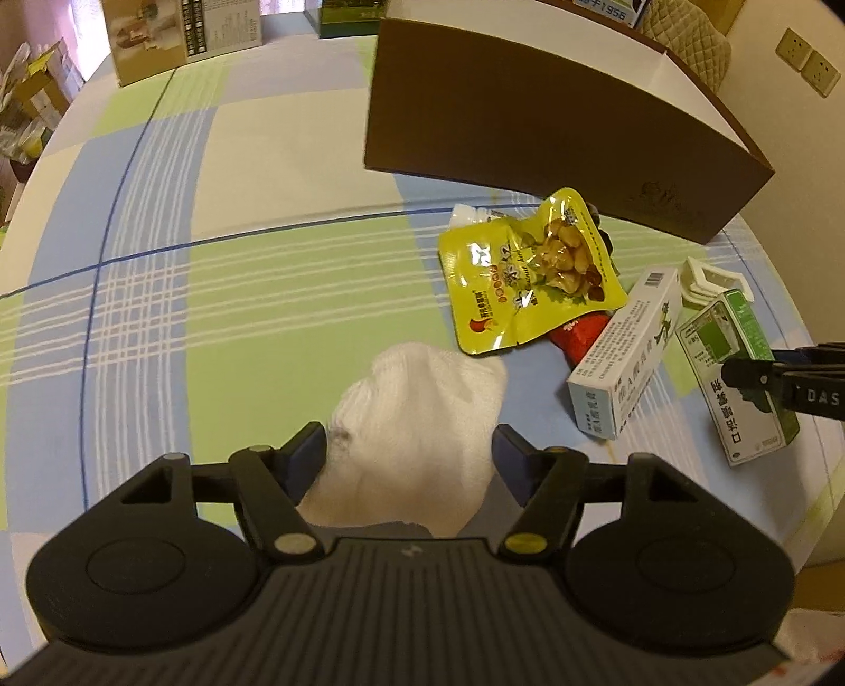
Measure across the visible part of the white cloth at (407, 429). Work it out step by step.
Actual size ~ 7.1 cm
Edge pixels: (389, 523), (425, 343)
Apparent size = sqrt((425 - 389)**2 + (523 - 343)**2) = 184 px
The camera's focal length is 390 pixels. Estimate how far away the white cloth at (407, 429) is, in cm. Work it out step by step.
Distance = focal length * actual size / apparent size = 390 * 7.1 / 184 = 15.0 cm
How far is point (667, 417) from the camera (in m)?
0.214
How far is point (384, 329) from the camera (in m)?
0.215
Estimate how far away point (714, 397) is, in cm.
21.6
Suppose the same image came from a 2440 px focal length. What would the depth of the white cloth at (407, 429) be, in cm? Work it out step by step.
Distance = focal length * actual size / apparent size = 2440 * 7.1 / 184 = 94.2 cm
